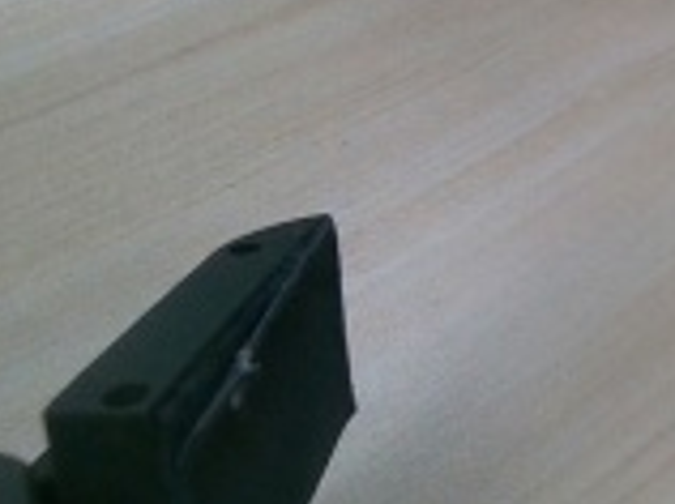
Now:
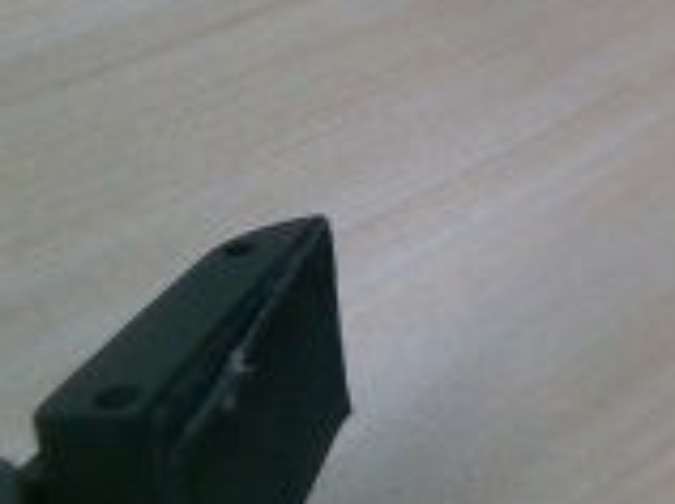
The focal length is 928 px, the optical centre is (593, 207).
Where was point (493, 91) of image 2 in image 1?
[447, 113]
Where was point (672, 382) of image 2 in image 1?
[635, 397]
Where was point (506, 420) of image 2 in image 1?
[467, 443]
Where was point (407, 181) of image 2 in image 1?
[362, 207]
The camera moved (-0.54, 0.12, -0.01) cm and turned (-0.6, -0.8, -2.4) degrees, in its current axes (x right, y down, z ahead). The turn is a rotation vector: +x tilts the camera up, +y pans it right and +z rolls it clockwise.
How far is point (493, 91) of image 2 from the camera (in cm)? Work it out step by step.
Match in image 1: (447, 113)
Lens distortion: small
Without the rotation = (447, 113) rotated by (0.6, 0.8, 2.4) degrees = (464, 98)
Disparity in x = 464 - 493 = -29 px
Pixels from centre = 464 - 593 = -129 px
Depth = (focal length * move right - pixels from centre * move ahead) / disparity = (928 * (-0.54) - (-129) * (-0.01)) / (-29) = (-501.12 - 1.29) / (-29) = -502.41 / (-29) = 17.3 cm
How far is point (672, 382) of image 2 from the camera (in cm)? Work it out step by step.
Match in image 1: (635, 397)
Lens distortion: small
Without the rotation = (635, 397) rotated by (0.6, 0.8, 2.4) degrees = (640, 389)
Disparity in x = 640 - 672 = -32 px
Pixels from centre = 640 - 593 = 47 px
Depth = (focal length * move right - pixels from centre * move ahead) / disparity = (928 * (-0.54) - 47 * (-0.01)) / (-32) = (-501.12 - (-0.47)) / (-32) = -500.65 / (-32) = 15.6 cm
